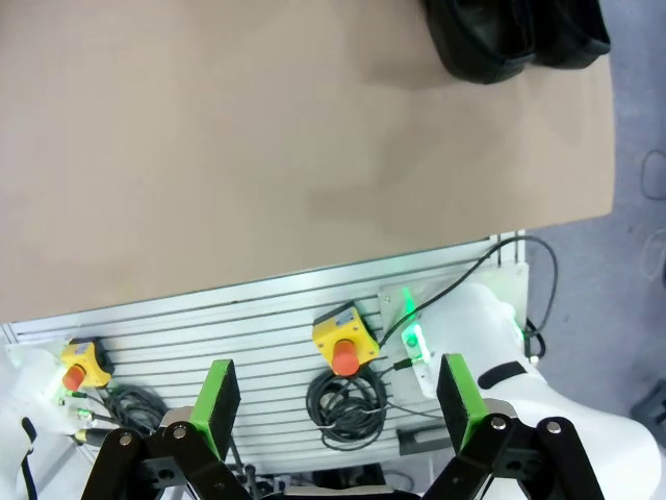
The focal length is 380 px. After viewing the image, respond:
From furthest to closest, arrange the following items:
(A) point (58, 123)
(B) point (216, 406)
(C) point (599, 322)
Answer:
(C) point (599, 322)
(A) point (58, 123)
(B) point (216, 406)

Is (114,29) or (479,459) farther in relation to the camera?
(114,29)

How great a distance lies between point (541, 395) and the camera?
0.333 meters

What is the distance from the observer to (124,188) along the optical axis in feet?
1.163

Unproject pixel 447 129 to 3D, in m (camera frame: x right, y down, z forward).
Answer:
(0.111, -0.123, 0.339)

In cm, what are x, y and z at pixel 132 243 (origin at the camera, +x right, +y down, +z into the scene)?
(-22.2, -1.6, 38.0)

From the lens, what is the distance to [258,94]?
1.061ft

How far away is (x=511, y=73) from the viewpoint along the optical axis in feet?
0.833

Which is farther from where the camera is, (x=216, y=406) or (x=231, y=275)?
(x=231, y=275)

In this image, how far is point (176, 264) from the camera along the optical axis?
0.390 m

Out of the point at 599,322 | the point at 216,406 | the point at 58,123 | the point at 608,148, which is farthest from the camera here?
the point at 599,322

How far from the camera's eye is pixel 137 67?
1.000 feet

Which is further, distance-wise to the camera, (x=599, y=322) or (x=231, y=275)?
(x=599, y=322)

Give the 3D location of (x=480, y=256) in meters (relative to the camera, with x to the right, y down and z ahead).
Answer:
(0.218, -0.001, 0.532)

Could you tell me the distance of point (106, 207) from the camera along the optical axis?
0.362 metres

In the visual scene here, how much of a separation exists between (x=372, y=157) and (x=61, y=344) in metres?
0.671

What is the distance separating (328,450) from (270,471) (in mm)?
157

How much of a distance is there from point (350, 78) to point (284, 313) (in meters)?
0.365

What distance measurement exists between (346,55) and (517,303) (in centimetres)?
45.1

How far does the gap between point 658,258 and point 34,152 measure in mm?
2237

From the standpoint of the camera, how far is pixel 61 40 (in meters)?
0.282

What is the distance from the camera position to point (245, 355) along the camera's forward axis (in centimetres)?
60.3

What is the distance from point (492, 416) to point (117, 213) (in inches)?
15.81
